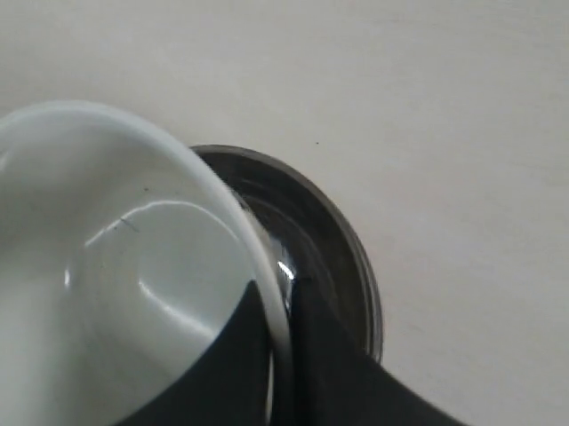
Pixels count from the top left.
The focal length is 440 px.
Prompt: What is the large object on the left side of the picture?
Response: It is a white bowl with a smooth, shiny inside.

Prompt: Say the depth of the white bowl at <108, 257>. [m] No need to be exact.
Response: 0.14 m

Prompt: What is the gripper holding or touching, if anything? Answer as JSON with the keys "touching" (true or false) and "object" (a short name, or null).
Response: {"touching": true, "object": "white bowl"}

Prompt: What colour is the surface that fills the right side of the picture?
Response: The surface is a pale greyish white.

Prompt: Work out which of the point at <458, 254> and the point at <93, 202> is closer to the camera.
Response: the point at <93, 202>

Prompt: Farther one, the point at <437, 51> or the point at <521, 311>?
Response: the point at <437, 51>

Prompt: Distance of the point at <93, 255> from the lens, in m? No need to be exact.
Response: 0.15 m

